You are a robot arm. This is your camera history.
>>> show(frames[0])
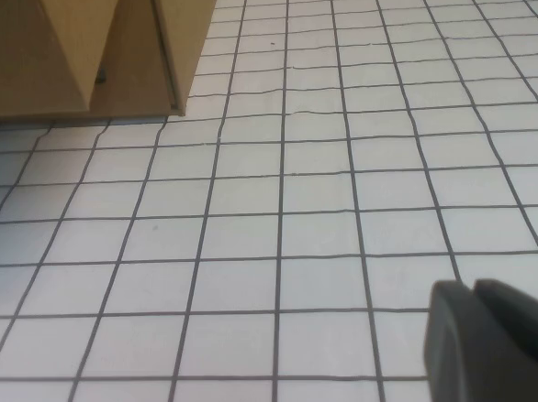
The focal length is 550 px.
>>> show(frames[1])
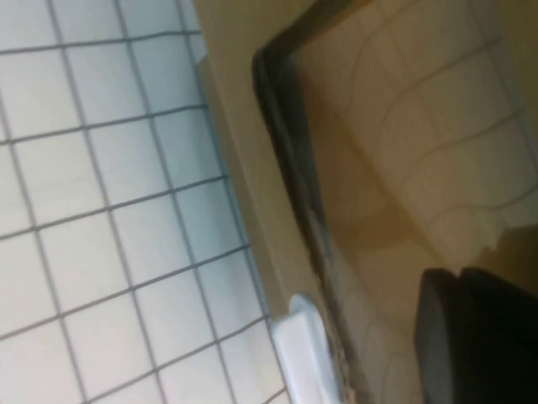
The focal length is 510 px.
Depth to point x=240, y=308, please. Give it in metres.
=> 0.332 m
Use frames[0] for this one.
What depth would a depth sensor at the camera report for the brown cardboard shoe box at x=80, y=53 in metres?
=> 0.239 m
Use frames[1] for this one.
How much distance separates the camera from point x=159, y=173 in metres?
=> 0.318 m
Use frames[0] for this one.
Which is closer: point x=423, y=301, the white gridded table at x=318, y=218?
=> point x=423, y=301
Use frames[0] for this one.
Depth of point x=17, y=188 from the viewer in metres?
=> 0.393 m
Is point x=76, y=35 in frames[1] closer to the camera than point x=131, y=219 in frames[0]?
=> yes
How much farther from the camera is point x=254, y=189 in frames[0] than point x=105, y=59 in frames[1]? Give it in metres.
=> 0.056 m
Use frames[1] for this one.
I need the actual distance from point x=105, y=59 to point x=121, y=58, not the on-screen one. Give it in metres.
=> 0.010 m
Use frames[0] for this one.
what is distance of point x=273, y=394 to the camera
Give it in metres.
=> 0.252 m
